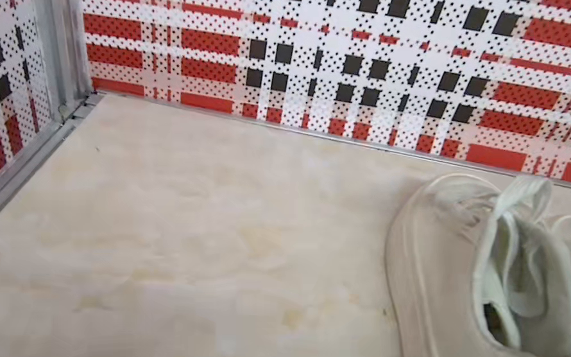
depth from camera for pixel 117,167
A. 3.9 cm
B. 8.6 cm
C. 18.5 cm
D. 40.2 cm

D

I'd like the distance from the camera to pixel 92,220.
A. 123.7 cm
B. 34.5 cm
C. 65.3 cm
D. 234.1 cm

B

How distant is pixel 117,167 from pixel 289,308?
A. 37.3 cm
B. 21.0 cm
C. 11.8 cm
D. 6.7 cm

B

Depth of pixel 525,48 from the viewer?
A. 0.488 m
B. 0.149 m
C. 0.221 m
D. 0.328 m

A

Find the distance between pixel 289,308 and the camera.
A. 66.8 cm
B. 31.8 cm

B

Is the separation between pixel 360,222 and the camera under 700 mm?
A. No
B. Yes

B

